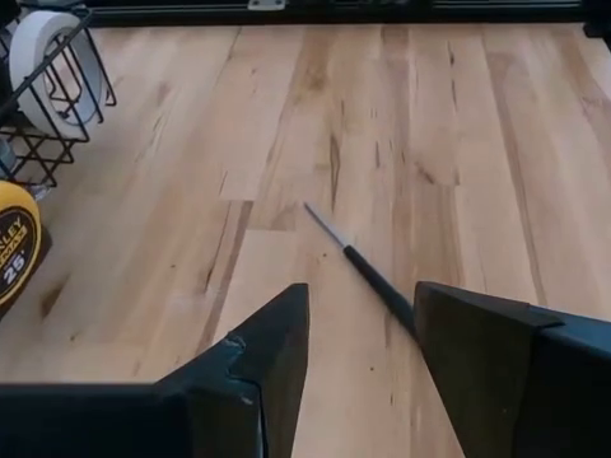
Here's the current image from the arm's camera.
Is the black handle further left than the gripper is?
No
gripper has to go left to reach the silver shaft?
Yes
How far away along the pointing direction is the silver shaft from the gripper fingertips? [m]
0.241
